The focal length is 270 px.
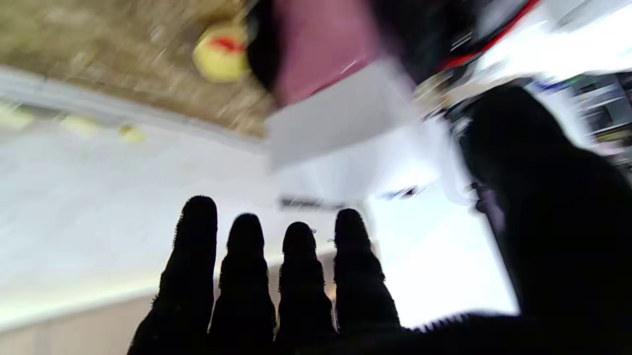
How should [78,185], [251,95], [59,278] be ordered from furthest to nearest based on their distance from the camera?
1. [251,95]
2. [78,185]
3. [59,278]

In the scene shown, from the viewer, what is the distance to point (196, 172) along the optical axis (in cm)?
54.9

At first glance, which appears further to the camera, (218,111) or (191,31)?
(218,111)

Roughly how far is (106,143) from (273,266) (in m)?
0.381

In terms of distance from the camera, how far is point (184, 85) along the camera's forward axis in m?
0.490

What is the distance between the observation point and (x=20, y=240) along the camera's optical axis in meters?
0.305

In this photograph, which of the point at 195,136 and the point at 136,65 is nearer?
the point at 136,65

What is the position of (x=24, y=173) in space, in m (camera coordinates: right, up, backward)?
(-0.366, 0.003, -0.343)

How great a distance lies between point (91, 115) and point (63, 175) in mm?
135

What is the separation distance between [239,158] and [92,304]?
15.75 inches

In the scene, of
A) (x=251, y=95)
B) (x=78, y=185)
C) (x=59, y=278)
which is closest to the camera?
(x=59, y=278)

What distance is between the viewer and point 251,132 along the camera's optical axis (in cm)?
72.3

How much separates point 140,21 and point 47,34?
121 millimetres

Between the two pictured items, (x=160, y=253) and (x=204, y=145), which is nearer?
(x=160, y=253)

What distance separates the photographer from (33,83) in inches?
15.95

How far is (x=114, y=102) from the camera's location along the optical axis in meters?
0.494

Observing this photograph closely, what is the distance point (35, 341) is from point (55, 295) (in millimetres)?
48

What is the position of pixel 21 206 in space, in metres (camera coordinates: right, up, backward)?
(-0.347, -0.037, -0.321)

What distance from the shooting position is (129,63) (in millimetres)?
417

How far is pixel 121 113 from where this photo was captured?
19.58 inches

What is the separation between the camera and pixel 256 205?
616 millimetres

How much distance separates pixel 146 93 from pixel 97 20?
16.7 cm

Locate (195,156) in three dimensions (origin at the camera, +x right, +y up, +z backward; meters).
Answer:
(-0.235, 0.042, -0.570)
